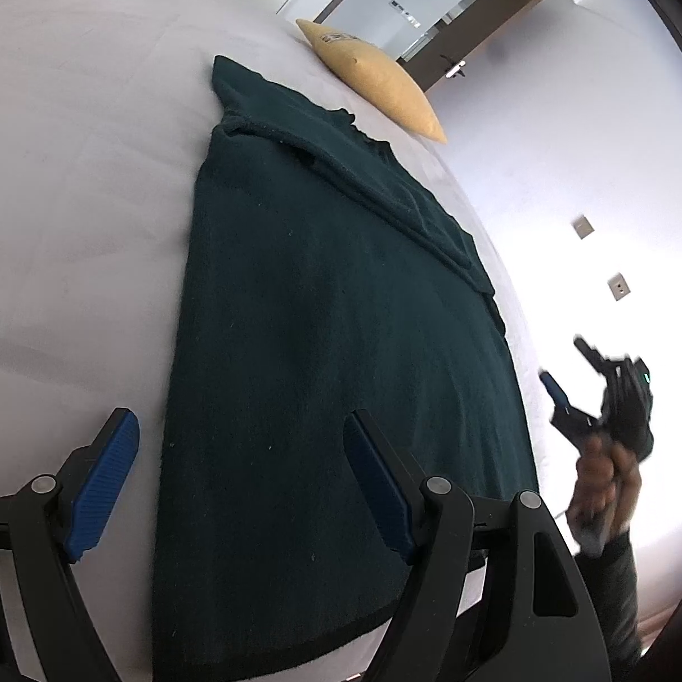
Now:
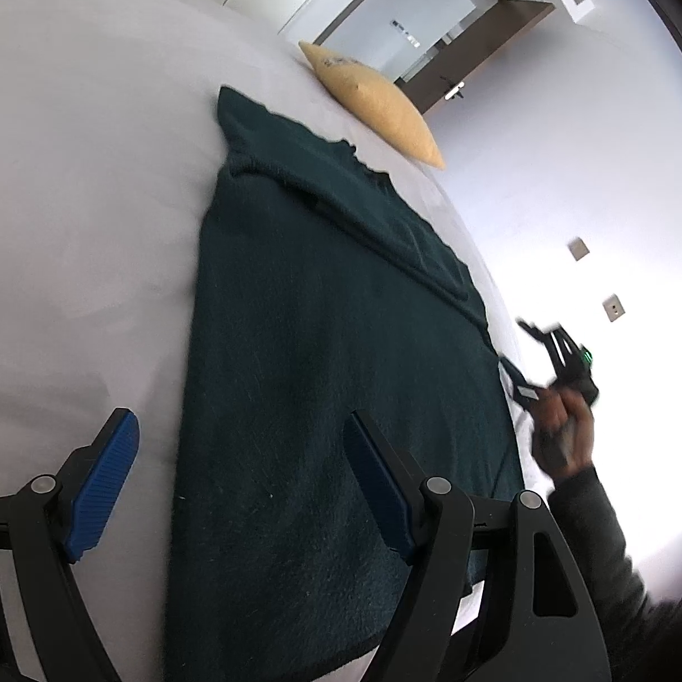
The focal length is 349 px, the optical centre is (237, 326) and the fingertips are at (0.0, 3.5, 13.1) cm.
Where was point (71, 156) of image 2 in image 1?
[63, 117]
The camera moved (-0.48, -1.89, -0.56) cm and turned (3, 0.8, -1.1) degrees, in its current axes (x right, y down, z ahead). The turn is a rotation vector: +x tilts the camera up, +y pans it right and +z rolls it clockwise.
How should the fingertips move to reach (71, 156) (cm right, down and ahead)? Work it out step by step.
Match in image 1: (63, 117)
Lens distortion: too large to triangulate
Depth by eye ~ 18.4 cm
Right of the camera ~ -10.5 cm
Down from the camera ~ -10.8 cm
From the fingertips = (right, down, depth) - fingertips = (-10.5, -10.8, 18.4) - (0.0, 3.5, 13.1) = (-10.5, -14.3, 5.3) cm
Would closing now pinch that exact spot? no
